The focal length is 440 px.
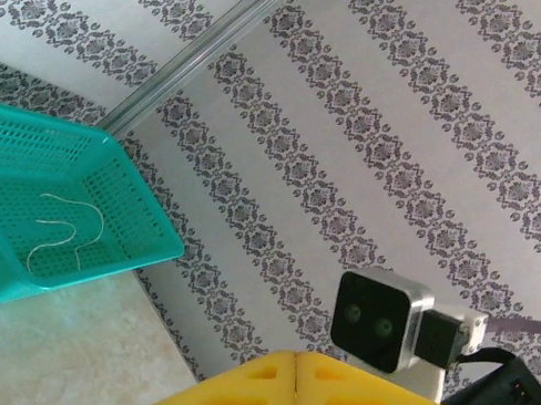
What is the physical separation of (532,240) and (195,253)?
579 mm

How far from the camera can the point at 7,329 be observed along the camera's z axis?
1.653 ft

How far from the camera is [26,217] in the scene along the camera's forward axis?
2.084 feet

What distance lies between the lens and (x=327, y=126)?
0.765 metres

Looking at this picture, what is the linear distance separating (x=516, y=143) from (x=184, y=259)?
61.2cm

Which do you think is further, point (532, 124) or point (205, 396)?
point (532, 124)

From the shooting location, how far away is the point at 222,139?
827 millimetres

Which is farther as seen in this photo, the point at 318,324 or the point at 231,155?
the point at 231,155

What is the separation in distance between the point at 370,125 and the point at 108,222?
1.584 ft

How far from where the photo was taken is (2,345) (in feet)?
1.598

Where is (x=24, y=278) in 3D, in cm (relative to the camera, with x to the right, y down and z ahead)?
(-23.9, 7.4, 43.3)

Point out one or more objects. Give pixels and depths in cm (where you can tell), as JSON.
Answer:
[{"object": "pale strand", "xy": [68, 224]}, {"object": "teal basket", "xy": [144, 211], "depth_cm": 76.4}]

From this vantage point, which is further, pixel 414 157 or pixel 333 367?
pixel 414 157

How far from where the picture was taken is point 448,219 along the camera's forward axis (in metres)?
0.696

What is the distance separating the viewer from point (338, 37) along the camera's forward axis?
0.767 m

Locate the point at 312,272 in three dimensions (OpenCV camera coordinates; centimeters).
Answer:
(7.3, 12.4, 76.1)

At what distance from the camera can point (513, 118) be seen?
671 mm

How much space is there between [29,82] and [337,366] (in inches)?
29.82
